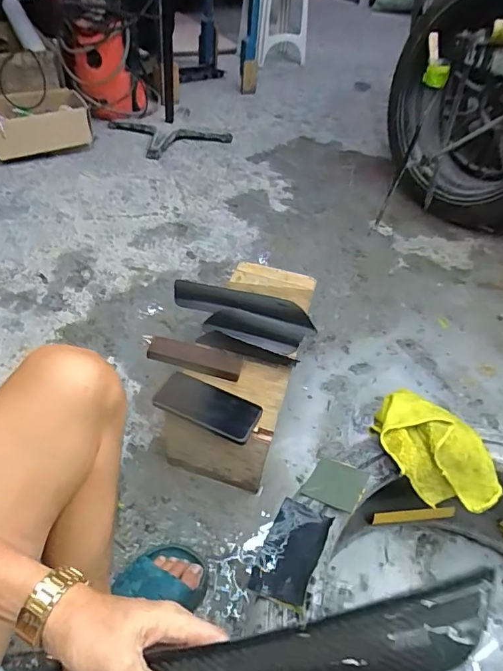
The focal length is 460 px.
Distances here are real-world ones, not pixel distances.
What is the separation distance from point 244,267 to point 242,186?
743 millimetres

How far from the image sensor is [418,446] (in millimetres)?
643

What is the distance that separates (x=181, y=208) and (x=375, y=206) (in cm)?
63.8

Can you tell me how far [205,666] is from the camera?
0.31m

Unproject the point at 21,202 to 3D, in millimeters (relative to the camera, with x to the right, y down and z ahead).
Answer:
(-728, -422, 1443)

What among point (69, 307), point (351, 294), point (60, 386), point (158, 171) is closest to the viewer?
point (60, 386)

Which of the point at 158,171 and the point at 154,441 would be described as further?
the point at 158,171

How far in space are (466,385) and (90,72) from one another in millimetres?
1716

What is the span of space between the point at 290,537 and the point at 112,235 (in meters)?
1.08

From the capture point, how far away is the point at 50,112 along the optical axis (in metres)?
1.67

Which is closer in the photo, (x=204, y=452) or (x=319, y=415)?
(x=204, y=452)

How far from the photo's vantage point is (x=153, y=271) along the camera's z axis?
1.26 metres

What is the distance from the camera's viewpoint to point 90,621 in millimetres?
302

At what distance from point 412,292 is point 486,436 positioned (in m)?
0.67

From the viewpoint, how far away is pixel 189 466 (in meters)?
0.84

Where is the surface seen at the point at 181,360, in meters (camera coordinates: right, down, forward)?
(-0.118, 0.042, 0.774)

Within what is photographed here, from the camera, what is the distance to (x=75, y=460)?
16.39 inches

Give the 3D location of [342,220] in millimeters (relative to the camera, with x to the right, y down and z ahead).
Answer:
(288, -364, 1500)

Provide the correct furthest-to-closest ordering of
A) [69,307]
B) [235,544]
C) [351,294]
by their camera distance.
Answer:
[351,294] → [69,307] → [235,544]

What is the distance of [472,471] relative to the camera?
2.114ft

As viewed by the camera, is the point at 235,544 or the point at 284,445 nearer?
the point at 235,544

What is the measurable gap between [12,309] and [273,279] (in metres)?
0.65

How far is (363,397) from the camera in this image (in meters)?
1.03
